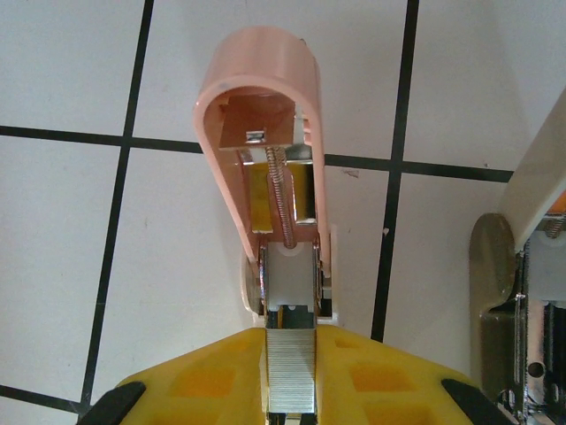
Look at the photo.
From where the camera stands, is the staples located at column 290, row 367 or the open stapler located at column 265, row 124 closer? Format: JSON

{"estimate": "open stapler"}

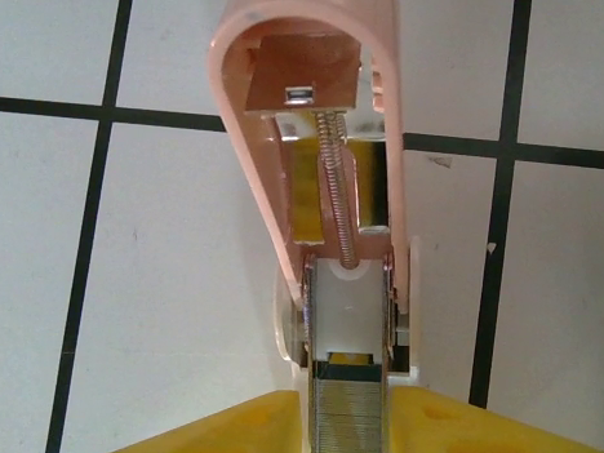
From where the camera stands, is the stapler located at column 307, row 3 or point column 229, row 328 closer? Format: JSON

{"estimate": "stapler located at column 307, row 3"}

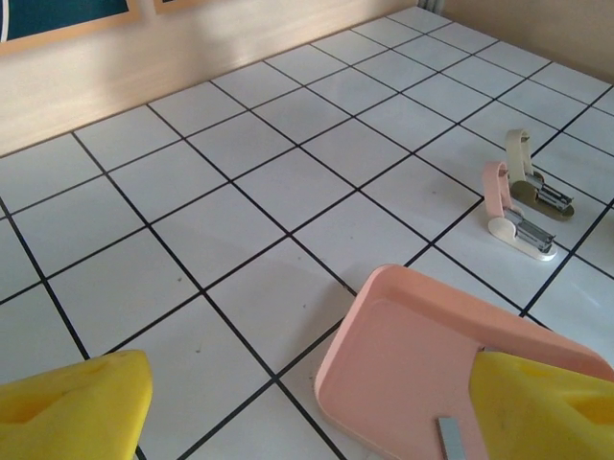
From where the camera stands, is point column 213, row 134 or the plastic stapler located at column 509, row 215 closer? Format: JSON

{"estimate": "plastic stapler located at column 509, row 215"}

